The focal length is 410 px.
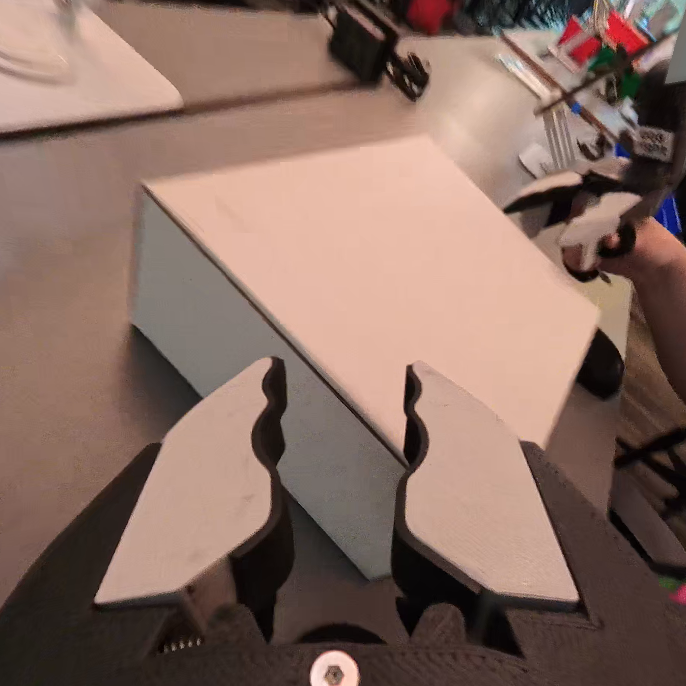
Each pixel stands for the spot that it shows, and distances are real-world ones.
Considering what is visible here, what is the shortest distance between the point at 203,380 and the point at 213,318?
0.055 m

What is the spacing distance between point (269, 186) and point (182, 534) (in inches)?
8.69

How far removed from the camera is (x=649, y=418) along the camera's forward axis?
2.043 meters

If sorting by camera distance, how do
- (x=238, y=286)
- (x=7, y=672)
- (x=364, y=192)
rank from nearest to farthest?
(x=7, y=672) → (x=238, y=286) → (x=364, y=192)

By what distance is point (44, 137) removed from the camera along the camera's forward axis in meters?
0.342

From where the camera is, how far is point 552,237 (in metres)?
0.653

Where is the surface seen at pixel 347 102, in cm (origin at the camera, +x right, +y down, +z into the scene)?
(0.5, -34.7, 65.7)

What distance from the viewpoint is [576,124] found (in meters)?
1.532

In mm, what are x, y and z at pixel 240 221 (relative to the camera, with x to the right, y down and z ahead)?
(-54, -60, 223)

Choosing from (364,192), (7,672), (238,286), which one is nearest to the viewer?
(7,672)

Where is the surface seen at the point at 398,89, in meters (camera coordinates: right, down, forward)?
(0.098, -0.441, 0.797)

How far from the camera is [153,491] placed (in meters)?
0.077

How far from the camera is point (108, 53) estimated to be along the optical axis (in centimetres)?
43.8

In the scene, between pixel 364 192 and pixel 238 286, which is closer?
pixel 238 286

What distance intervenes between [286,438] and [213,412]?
0.437 feet

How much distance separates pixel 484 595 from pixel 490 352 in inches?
8.03

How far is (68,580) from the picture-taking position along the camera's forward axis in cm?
6.0

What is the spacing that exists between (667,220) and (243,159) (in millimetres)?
1091

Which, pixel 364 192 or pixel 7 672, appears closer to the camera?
pixel 7 672

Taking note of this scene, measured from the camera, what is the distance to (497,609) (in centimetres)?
5.7

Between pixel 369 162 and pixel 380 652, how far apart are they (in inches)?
12.71

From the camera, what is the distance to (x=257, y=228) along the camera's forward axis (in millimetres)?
225
